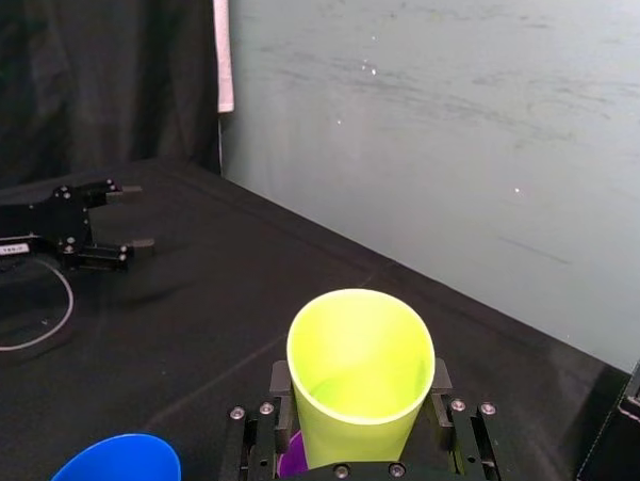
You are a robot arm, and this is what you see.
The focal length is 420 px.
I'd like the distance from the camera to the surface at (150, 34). 32.4 inches
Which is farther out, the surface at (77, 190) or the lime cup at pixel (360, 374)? the surface at (77, 190)
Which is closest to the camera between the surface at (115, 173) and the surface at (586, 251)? the surface at (586, 251)
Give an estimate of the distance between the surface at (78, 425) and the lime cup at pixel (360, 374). 10.1 inches
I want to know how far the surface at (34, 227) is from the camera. 14.5 inches
